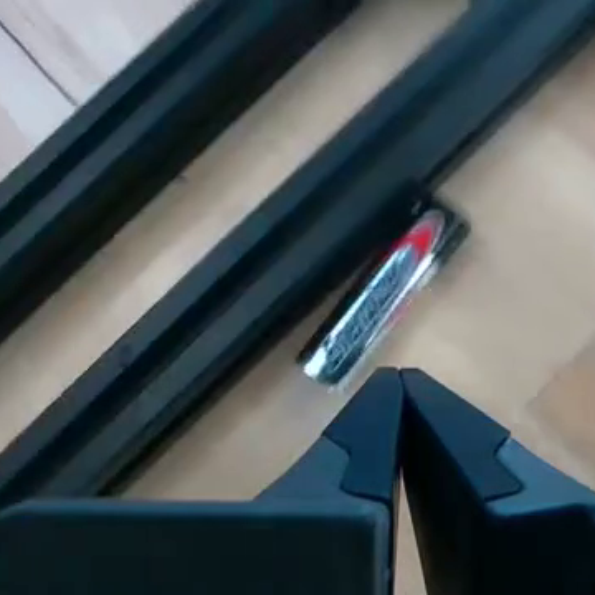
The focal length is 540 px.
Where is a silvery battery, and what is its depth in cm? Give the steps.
Location: (384, 301)
Edge pixels: (312, 379), (450, 208)
Span in the image = sqrt((450 - 312)**2 + (379 - 208)**2) = 220 px
True span ~ 5.0 cm
Depth = focal length * true span / span in the image = 540 * 5.0 / 220 = 12.3 cm
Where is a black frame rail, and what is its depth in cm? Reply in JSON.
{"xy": [205, 266], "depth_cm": 11.8}
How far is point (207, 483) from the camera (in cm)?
12.6
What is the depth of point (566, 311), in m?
0.124
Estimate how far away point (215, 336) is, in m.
0.117
